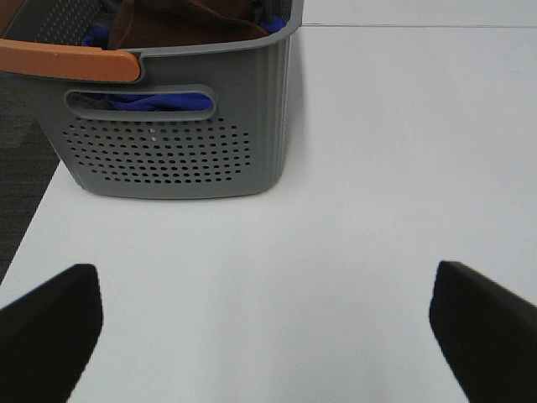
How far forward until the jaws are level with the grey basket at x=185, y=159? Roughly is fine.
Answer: 28 cm
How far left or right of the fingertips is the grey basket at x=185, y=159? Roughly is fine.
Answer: 7 cm left
